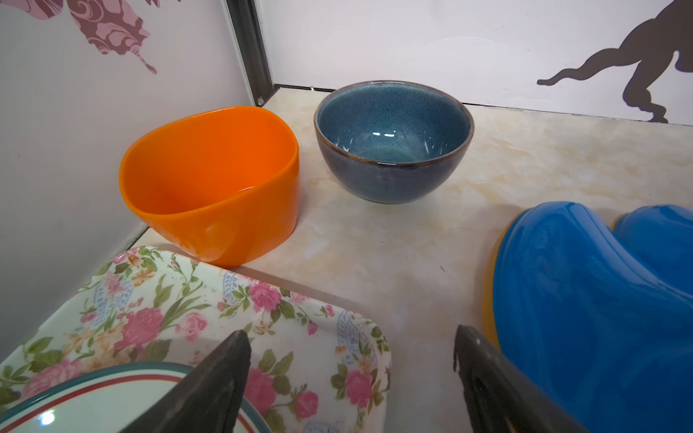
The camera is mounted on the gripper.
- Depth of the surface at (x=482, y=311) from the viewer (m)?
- Estimated at 0.172 m.
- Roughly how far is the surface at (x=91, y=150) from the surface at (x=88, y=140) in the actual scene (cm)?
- Around 0.9 cm.
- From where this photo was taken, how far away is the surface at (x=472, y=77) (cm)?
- 38.6 cm.
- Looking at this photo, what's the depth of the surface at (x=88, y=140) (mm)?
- Maybe 227 mm.
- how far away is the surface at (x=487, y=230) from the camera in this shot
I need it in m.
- 0.218 m or so.
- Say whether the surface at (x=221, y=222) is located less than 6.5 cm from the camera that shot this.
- no
